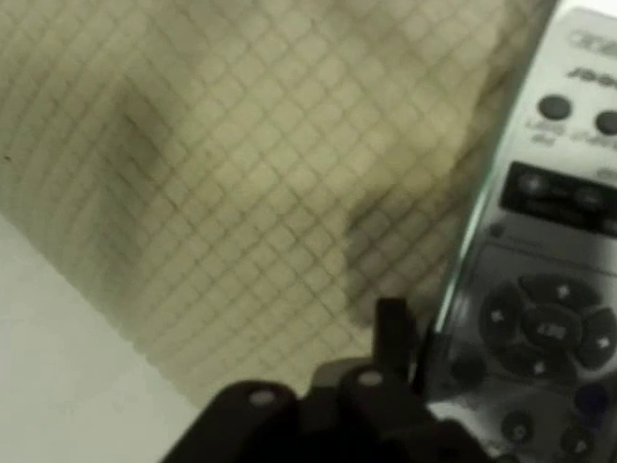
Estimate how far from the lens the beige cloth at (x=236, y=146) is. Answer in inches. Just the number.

6.6

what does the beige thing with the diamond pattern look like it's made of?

It looks like a soft quilted or textured fabric.

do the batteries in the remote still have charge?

I can't tell the battery charge from a photo.

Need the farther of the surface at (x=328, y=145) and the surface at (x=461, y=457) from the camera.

surface at (x=328, y=145)

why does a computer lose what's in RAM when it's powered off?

Ordinary RAM is volatile, so it needs power to hold its data.

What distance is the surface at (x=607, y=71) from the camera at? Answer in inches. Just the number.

5.4

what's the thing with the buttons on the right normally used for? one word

controlling

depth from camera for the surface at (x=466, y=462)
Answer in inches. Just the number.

3.5

